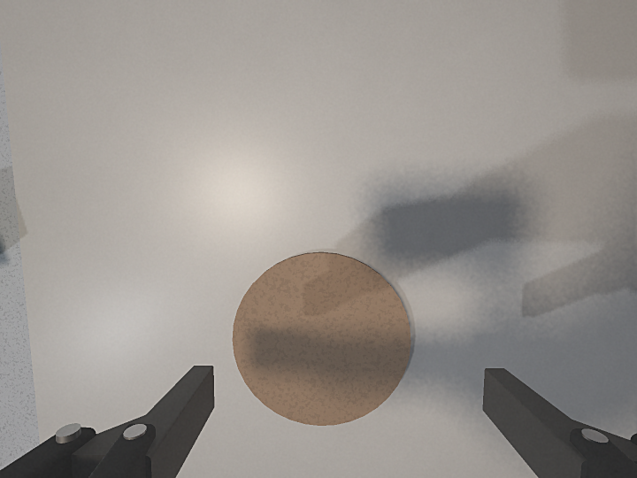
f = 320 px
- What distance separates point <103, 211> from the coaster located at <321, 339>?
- ~0.12 meters.
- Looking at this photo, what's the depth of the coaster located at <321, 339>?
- ~0.15 meters.
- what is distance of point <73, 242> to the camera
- ~0.16 meters.
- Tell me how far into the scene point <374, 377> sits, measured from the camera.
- ~0.15 meters.
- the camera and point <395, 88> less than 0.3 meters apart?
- Yes.
